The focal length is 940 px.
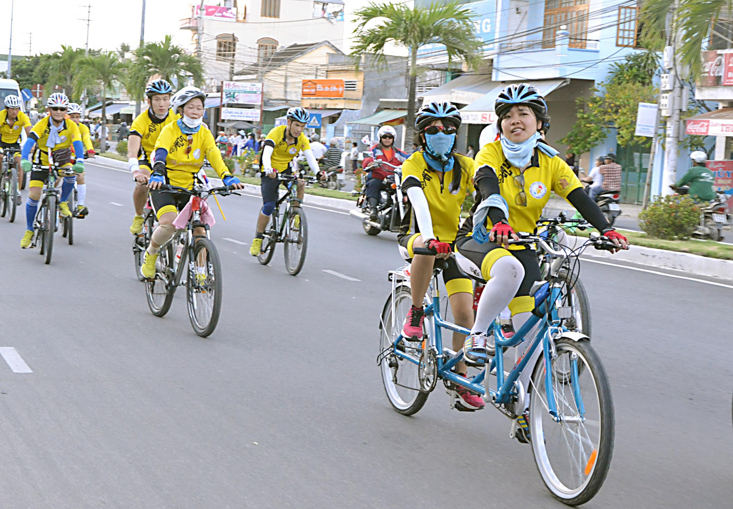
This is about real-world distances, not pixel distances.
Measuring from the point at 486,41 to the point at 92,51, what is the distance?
35.1 meters

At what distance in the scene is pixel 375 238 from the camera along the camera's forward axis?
16.2m

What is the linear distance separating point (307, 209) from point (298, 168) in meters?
9.34

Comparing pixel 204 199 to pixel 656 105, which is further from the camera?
pixel 656 105

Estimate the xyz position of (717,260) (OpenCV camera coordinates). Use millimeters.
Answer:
(4929, 78, 13266)

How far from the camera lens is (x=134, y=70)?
42.6 m

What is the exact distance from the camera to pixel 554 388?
4.14m

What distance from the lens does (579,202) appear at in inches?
186

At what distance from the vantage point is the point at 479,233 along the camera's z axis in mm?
4688

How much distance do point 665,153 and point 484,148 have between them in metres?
19.6

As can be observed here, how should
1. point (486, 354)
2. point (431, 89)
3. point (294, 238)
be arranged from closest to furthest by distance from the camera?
point (486, 354) < point (294, 238) < point (431, 89)

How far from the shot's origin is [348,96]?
5378 cm

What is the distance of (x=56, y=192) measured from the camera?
444 inches

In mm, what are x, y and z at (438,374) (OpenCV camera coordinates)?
(386, 644, 5066)

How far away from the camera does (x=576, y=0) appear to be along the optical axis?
3422 centimetres

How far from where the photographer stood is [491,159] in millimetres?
4820

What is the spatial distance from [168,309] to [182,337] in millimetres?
961

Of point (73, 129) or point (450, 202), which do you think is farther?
point (73, 129)

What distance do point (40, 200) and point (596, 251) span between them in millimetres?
8476

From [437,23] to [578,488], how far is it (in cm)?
2385

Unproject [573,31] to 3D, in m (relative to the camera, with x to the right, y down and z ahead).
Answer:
(7.51, -8.11, 34.34)

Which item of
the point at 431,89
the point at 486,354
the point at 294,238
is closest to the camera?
the point at 486,354
